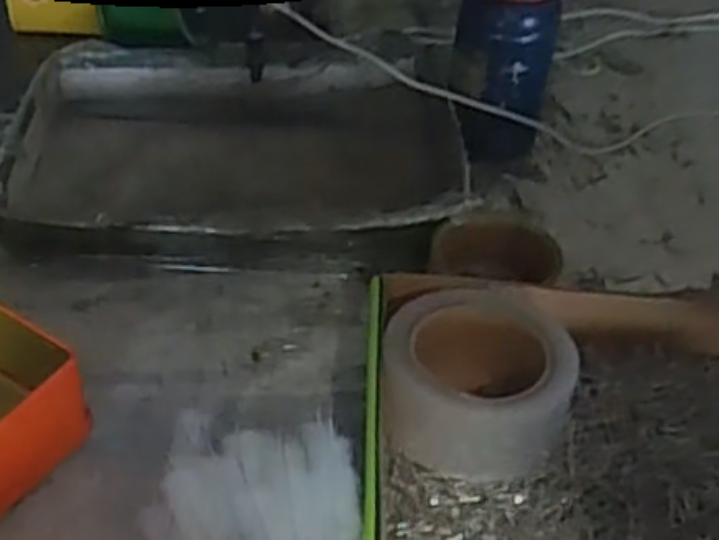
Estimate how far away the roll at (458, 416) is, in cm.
56.9
